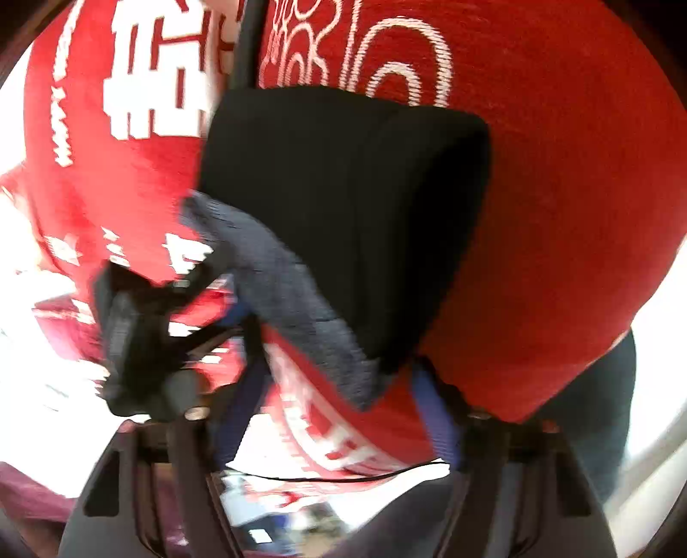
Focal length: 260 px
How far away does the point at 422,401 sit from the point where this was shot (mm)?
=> 100 millimetres.
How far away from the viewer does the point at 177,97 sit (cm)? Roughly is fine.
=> 27 centimetres.
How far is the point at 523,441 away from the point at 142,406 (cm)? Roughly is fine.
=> 20 centimetres.
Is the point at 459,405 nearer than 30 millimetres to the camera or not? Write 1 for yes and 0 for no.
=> 0
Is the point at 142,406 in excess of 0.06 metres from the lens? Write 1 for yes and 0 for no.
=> 1
